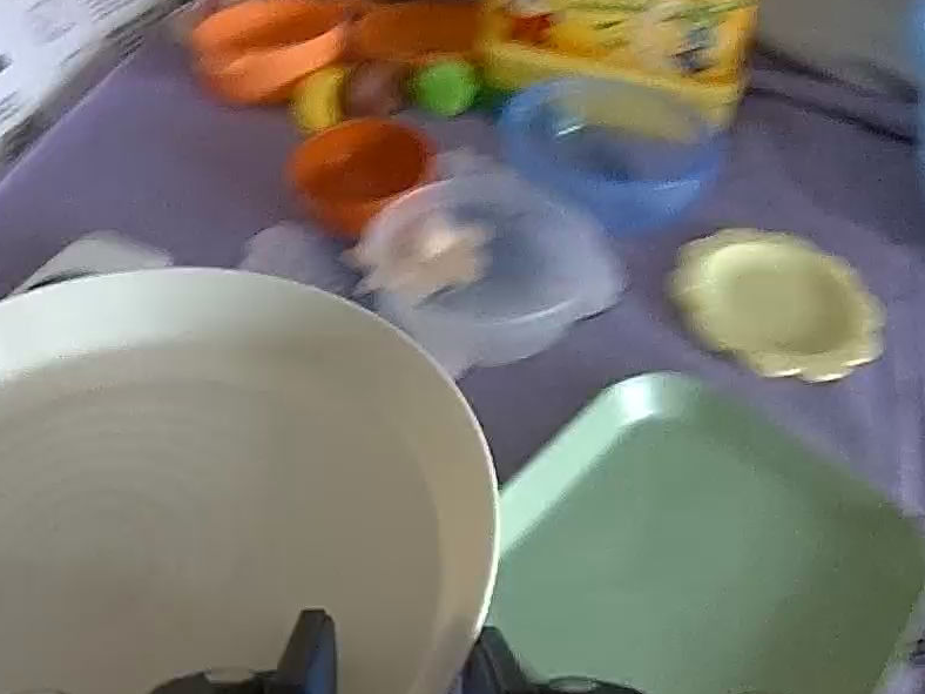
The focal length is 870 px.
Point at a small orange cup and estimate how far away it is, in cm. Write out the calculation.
Pixel: (364, 161)
Edge pixels: (306, 208), (409, 125)
Span in the image = √((409 - 306)² + (208 - 125)²) = 132 px
Real span ≈ 6.7 cm
Distance from the camera = focal length · real span / span in the image = 870 · 6.7 / 132 = 44.2 cm
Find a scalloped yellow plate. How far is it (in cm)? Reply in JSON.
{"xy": [762, 298], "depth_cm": 38.0}
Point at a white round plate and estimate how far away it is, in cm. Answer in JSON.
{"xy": [156, 463], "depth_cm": 18.5}
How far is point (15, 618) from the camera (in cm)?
16.4
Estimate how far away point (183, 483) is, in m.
0.182
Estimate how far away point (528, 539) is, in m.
0.302
